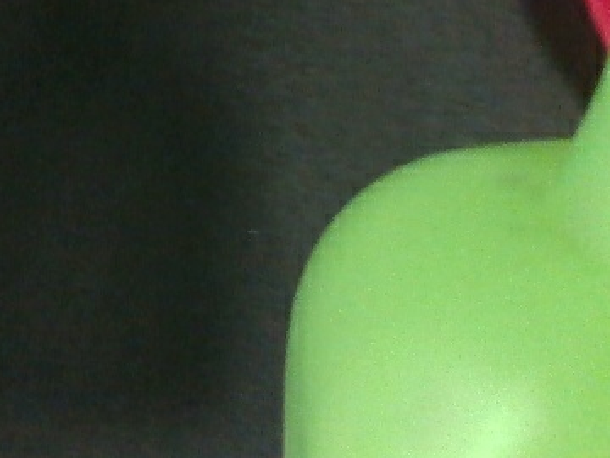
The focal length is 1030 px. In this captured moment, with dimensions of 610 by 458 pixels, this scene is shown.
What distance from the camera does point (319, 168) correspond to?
0.255m

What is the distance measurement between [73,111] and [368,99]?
0.241ft

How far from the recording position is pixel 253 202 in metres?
0.255

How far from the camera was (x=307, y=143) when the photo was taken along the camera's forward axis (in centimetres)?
25.4

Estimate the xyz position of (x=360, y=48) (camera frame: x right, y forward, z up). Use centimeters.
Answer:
(1.4, 25.3, 4.5)

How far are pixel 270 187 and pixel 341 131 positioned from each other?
0.022 metres

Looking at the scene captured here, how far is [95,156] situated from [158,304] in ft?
0.131

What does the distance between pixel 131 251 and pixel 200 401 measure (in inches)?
1.61

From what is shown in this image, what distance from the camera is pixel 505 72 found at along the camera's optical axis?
0.831ft

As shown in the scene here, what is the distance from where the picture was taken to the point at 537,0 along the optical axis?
25.2 cm

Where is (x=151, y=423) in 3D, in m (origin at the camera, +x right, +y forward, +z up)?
(-0.038, 0.259, -0.048)

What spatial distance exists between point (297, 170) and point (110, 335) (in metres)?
0.062

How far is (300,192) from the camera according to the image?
0.255 meters

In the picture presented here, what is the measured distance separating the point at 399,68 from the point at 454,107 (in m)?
0.017

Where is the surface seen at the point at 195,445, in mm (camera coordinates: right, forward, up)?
(-27, 260, -54)

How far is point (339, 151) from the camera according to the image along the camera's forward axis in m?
0.255

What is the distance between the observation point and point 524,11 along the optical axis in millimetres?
252

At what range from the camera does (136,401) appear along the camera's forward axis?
25.9 centimetres
